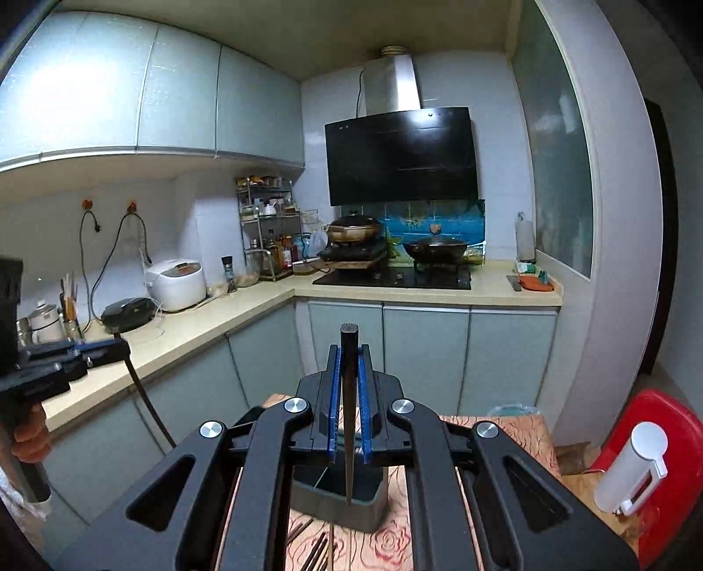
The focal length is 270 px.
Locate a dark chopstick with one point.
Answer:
(349,457)

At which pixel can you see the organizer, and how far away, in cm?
(338, 509), 26.8 cm

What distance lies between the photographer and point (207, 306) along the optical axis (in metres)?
1.09

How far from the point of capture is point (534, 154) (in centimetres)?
106.2

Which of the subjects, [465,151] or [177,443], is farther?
[465,151]

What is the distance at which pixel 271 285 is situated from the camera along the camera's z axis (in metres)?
1.37

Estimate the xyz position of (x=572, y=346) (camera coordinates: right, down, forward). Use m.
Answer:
(0.770, 0.201, 0.679)

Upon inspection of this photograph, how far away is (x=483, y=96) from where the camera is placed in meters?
1.13

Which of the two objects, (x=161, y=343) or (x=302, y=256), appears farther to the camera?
(x=302, y=256)

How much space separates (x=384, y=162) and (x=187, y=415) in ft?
4.91

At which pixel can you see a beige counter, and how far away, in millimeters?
[197,330], 825 millimeters

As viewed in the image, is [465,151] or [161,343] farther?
[465,151]

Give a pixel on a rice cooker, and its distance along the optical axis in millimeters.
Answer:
(175, 283), 985 millimeters

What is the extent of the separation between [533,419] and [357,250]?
3.424 ft

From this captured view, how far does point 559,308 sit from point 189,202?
175.1cm

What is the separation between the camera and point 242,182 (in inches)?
53.11

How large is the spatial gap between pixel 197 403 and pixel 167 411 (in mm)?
127

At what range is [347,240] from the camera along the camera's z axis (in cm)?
133.1

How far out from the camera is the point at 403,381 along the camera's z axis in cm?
119.8

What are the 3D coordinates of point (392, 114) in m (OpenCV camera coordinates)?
(0.241, -0.966, 1.267)

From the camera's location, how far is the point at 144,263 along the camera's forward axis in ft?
3.65
